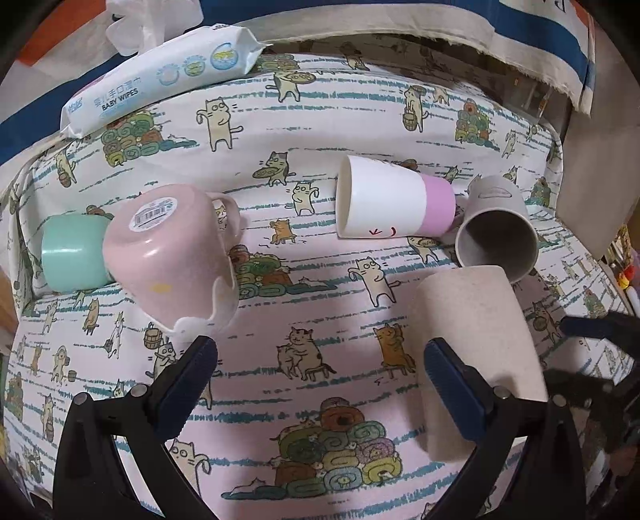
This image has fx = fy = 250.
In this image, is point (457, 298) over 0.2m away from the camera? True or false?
false
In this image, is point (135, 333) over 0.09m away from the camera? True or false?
true
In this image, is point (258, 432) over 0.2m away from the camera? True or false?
false
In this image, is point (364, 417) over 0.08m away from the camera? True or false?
true
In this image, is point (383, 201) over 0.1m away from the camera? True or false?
true
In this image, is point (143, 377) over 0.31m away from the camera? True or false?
false
